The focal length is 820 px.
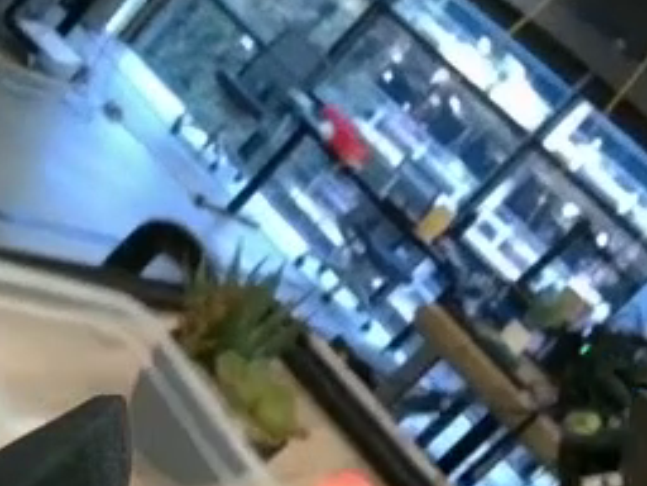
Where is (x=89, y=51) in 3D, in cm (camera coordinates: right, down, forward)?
(-131.1, -106.2, 458.5)

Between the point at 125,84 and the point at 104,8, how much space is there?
1.665ft

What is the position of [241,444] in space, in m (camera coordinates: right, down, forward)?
(-0.043, 0.106, 0.424)

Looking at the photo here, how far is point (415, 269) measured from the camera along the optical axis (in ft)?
14.085

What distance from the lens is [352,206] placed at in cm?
443.0

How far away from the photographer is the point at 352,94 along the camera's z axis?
14.983ft

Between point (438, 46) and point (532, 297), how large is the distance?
1.455 meters

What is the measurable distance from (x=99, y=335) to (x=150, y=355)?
0.099 ft

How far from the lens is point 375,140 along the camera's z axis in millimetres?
4480

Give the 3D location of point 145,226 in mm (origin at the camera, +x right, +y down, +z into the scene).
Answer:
(-163, -14, 744)

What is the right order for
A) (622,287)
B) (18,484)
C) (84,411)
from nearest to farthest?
(18,484), (84,411), (622,287)

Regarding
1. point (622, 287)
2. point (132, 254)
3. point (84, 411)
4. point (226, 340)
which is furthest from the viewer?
point (622, 287)

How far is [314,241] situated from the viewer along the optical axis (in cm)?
443.3

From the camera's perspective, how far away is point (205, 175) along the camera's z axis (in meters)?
4.625

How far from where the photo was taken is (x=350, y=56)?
181.62 inches

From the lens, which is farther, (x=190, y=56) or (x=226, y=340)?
(x=190, y=56)

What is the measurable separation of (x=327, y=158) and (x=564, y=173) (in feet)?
4.084

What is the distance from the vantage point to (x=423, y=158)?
4.413 meters

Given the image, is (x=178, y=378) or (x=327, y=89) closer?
(x=178, y=378)

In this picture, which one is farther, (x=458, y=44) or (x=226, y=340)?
(x=458, y=44)

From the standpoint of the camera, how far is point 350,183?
4.450m

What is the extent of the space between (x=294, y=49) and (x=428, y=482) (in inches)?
161.27

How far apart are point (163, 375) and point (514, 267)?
388.7cm
